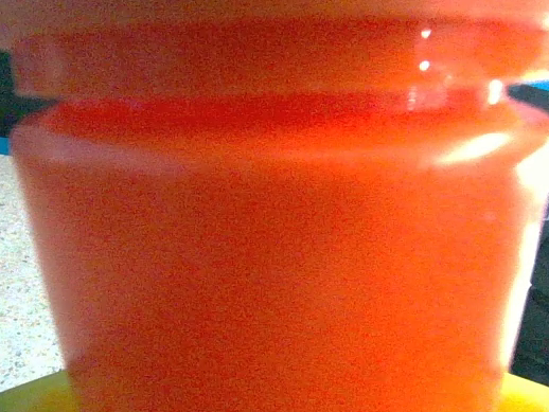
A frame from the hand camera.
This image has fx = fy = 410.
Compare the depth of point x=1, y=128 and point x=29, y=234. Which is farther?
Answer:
Point x=1, y=128.
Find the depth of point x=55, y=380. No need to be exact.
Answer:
About 7 centimetres.
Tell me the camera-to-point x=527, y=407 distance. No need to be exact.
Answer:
About 6 centimetres.
